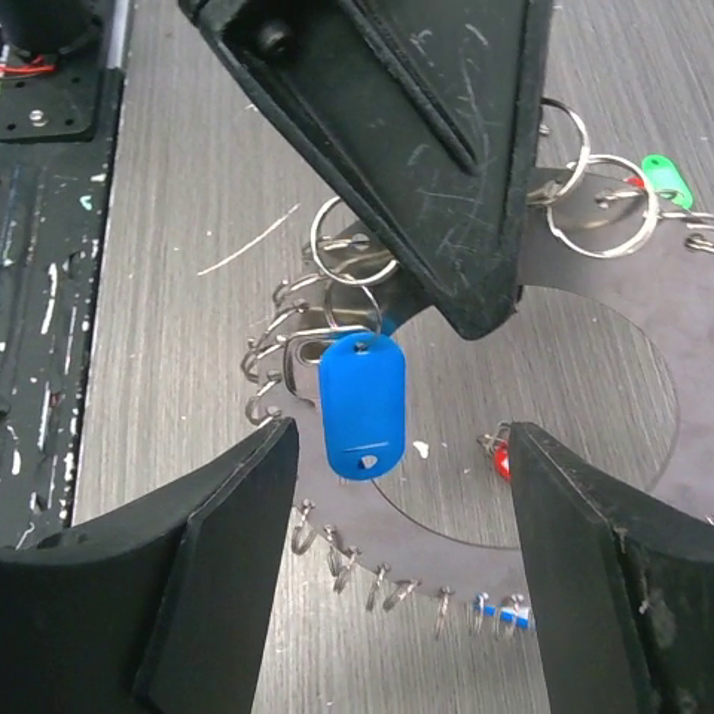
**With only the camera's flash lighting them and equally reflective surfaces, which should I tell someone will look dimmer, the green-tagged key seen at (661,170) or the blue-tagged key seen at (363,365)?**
The green-tagged key

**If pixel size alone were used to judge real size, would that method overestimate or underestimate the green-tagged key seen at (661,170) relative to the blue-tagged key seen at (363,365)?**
Underestimate

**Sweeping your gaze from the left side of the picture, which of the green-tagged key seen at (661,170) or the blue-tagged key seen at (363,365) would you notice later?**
The green-tagged key

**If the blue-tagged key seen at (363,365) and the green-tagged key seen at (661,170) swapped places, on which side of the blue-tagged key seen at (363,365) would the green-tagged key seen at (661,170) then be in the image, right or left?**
Left

